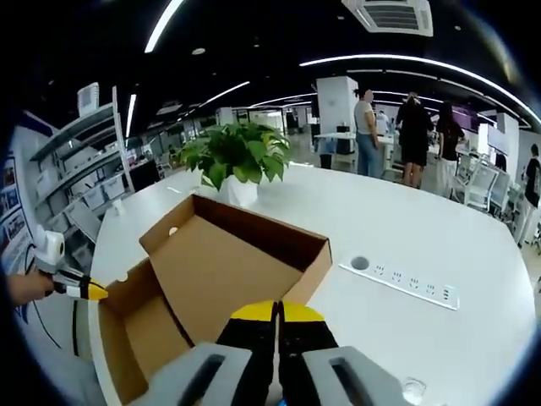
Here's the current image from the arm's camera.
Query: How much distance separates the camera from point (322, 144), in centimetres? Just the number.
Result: 393.6
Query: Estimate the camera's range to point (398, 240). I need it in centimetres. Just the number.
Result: 37.9
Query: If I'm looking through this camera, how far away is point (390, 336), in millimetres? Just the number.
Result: 191
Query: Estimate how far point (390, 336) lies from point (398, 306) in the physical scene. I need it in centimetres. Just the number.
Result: 6.2
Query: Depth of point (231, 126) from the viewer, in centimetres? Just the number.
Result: 46.5
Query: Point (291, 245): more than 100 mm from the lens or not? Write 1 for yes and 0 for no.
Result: 1
